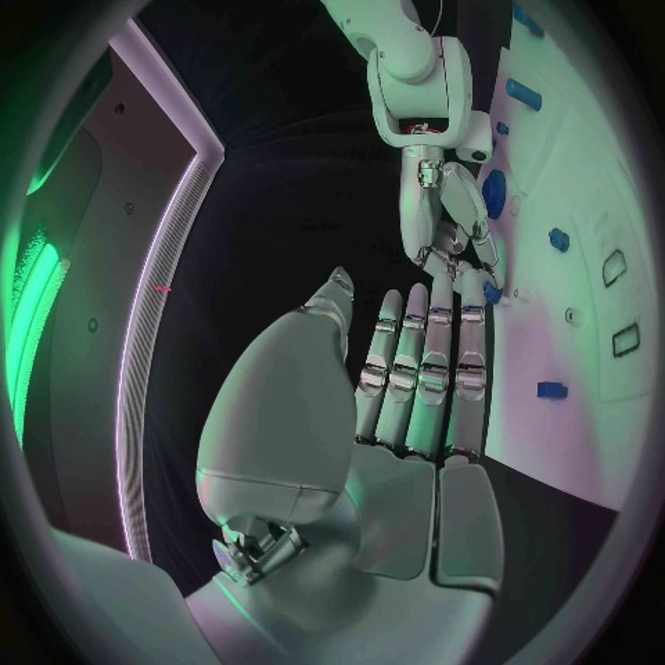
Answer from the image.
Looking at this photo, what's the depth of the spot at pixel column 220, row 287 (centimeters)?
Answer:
75.3
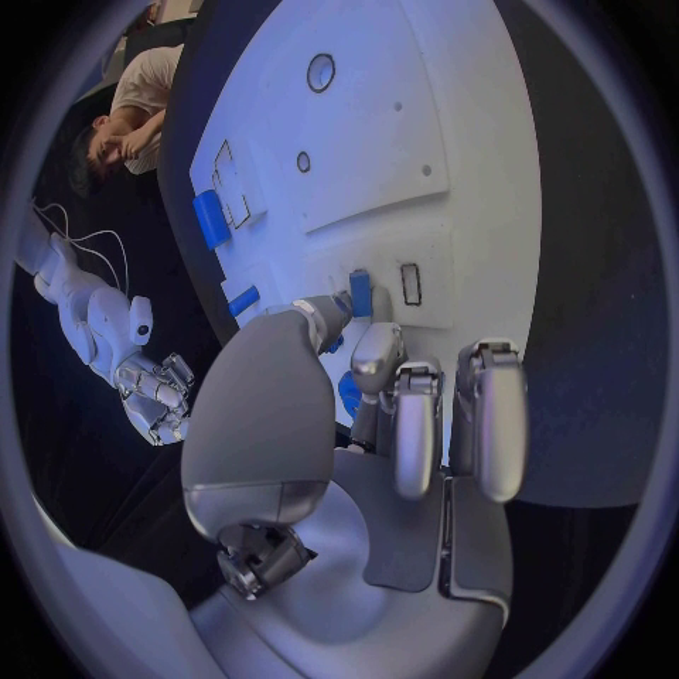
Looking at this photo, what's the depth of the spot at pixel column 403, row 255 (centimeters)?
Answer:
11.3
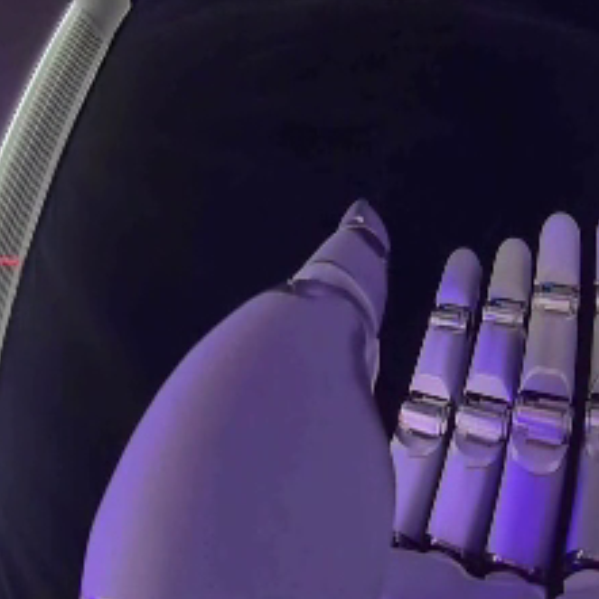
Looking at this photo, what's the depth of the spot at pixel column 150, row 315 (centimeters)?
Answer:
72.2
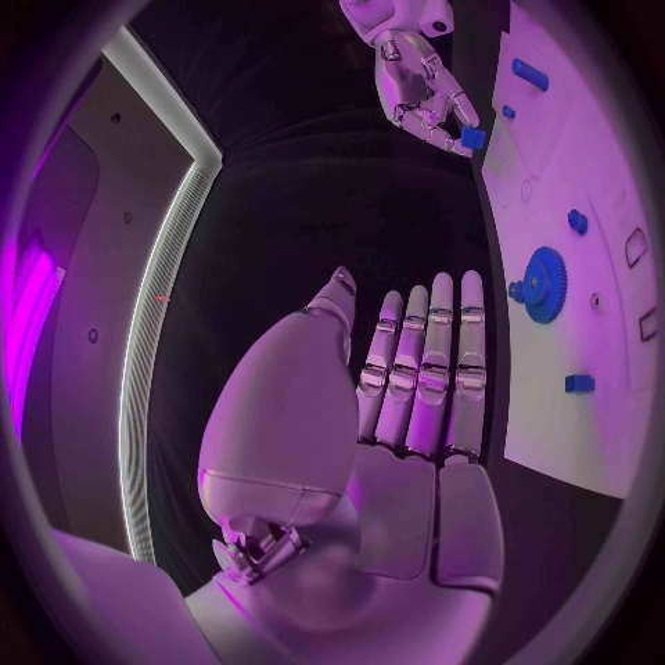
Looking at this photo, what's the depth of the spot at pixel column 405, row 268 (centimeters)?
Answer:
49.8
